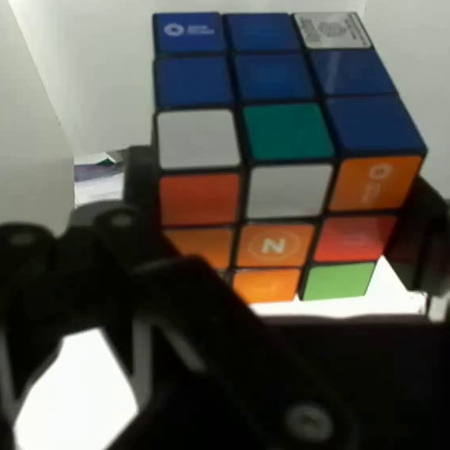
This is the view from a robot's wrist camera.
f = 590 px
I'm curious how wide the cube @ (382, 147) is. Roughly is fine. Around 2 cm, I'd say.
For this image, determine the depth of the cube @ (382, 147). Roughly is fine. Depth: 13 cm.
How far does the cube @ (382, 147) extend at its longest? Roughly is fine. Somewhere around 3 cm.
